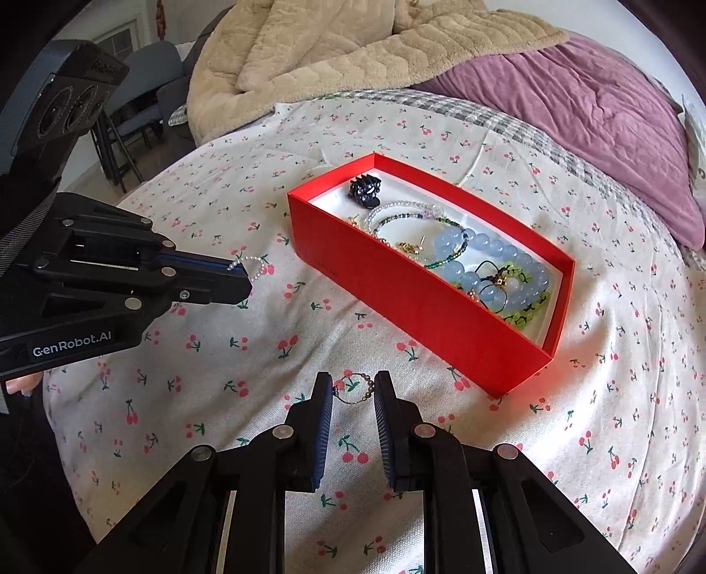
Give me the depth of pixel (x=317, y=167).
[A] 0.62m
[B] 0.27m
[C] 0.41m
[B] 0.27m
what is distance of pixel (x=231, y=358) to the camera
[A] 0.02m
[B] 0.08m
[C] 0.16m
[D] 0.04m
[C] 0.16m
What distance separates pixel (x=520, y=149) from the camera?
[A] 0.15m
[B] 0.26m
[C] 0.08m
[B] 0.26m
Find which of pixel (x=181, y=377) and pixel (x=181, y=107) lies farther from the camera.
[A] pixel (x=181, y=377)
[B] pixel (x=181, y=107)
[B] pixel (x=181, y=107)
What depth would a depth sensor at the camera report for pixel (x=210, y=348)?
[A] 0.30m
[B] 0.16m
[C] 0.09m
[B] 0.16m
